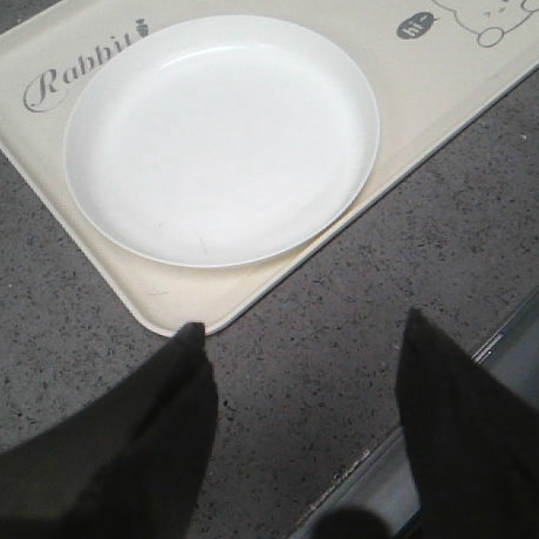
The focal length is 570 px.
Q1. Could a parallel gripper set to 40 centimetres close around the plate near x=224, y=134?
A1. yep

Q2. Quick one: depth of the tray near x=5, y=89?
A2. The tray near x=5, y=89 appears at a camera distance of 38 centimetres.

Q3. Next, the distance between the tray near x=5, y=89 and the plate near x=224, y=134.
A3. The real-world distance between the tray near x=5, y=89 and the plate near x=224, y=134 is approximately 15 centimetres.

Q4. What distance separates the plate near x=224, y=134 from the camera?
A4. The camera is separated from the plate near x=224, y=134 by 35 centimetres.

